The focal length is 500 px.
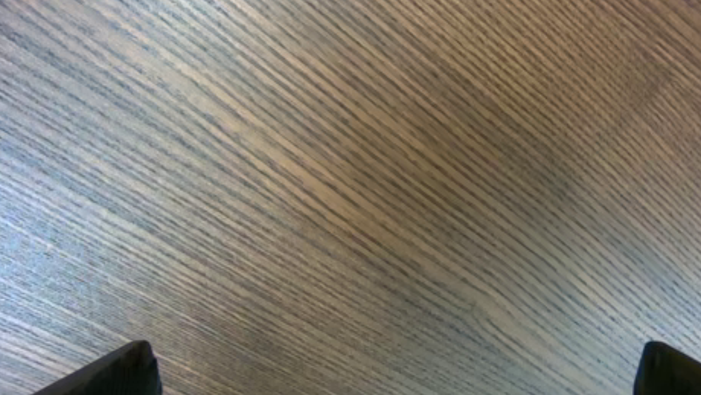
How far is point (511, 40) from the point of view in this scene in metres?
0.138

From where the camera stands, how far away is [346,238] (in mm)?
151

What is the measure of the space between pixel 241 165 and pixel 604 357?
138 millimetres

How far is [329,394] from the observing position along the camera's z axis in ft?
0.537

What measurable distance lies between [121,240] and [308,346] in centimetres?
6.4

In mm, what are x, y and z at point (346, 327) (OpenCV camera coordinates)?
(-1, 41, 158)

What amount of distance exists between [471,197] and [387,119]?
3.5cm

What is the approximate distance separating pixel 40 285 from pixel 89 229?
22mm

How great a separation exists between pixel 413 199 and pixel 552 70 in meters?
0.056

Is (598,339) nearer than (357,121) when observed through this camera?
No

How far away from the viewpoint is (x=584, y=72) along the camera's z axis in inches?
5.55

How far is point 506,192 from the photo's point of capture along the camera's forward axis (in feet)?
0.489

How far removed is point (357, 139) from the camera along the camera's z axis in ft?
0.471

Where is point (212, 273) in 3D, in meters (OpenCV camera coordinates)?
(-0.040, 0.023, 0.152)

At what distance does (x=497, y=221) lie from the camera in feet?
0.497

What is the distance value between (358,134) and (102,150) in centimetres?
7.0

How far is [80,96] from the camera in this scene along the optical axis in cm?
13.8

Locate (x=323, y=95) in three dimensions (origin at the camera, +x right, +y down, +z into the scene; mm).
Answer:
(-7, -29, 140)

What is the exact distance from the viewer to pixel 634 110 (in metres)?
0.144
